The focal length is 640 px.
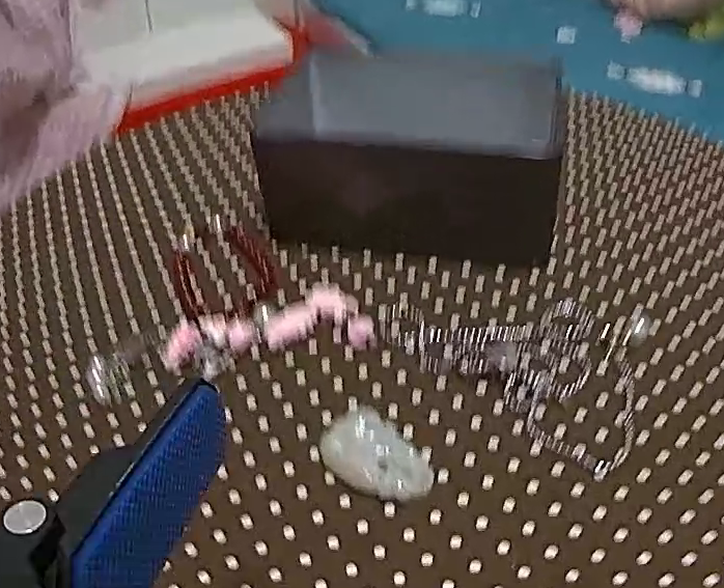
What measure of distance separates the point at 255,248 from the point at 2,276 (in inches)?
6.15

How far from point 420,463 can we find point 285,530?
0.055 m

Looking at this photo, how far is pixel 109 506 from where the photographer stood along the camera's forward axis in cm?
7.9

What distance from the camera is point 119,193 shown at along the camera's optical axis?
0.377 m

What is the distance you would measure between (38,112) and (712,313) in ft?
4.028

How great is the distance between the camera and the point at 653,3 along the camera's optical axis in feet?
3.727

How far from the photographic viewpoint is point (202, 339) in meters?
0.279

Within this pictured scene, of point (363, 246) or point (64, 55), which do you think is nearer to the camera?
point (363, 246)

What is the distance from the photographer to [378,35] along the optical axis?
47.40 inches

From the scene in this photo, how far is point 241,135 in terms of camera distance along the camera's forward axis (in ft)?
1.359

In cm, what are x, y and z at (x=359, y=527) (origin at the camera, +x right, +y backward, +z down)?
(-0.3, -22.0, 8.4)

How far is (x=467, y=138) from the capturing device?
0.265 m

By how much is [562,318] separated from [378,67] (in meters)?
0.165

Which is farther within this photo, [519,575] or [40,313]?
[40,313]

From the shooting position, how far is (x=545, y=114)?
277mm

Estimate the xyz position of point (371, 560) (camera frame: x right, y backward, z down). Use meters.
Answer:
(0.000, -0.208, 0.092)

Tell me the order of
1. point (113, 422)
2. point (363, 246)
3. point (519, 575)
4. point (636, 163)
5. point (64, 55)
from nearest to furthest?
point (519, 575) < point (113, 422) < point (363, 246) < point (636, 163) < point (64, 55)

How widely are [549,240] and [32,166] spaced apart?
1.114 m

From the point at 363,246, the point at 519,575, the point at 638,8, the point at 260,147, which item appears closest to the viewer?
the point at 519,575

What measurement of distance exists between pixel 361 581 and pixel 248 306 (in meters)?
0.142

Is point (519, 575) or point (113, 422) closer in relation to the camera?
point (519, 575)

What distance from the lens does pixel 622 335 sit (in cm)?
26.4

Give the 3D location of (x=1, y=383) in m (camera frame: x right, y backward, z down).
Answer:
(-0.176, -0.274, 0.048)
